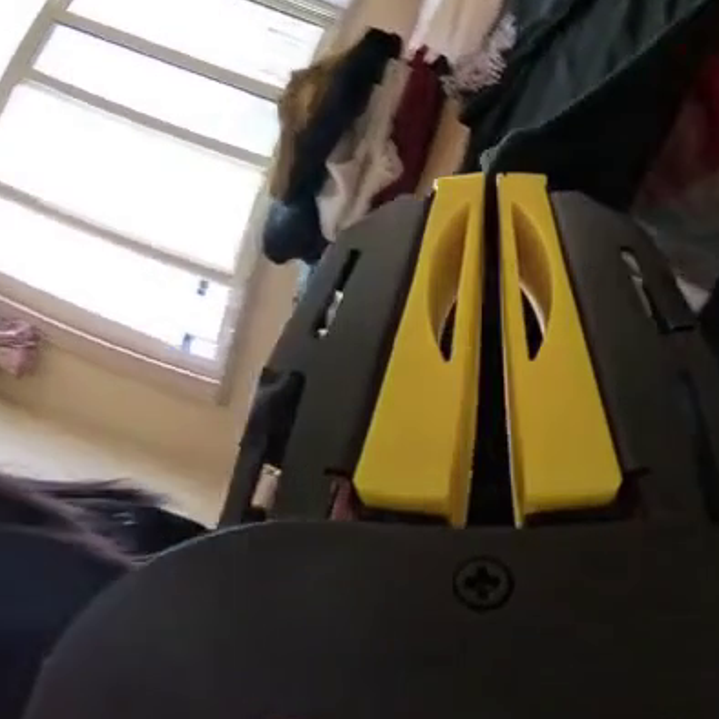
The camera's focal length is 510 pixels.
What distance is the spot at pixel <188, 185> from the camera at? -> 81.7in
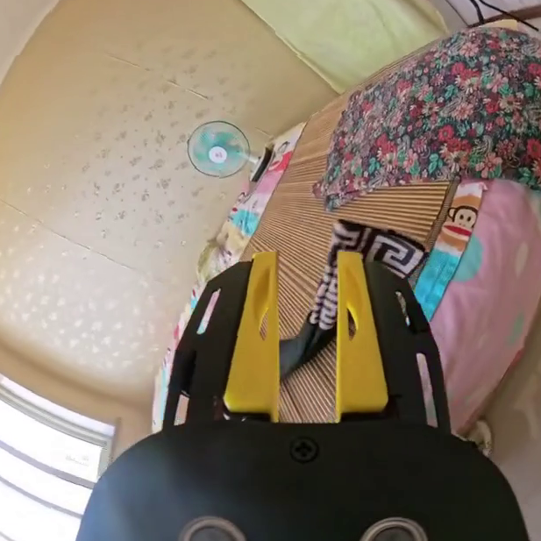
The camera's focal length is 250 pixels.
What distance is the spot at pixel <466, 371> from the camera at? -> 8.7in
